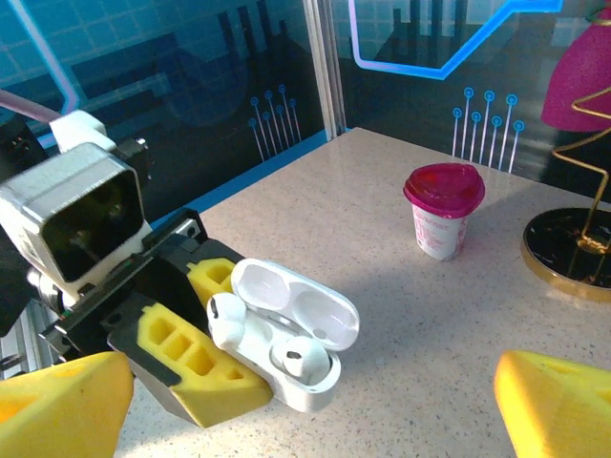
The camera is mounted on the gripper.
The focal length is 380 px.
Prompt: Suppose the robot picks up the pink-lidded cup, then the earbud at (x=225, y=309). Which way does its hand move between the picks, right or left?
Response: left

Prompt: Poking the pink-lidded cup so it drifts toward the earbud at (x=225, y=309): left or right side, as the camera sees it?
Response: right

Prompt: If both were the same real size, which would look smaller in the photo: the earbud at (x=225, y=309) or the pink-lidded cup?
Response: the pink-lidded cup

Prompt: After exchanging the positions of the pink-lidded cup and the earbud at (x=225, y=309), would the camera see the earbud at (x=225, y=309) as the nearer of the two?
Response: no

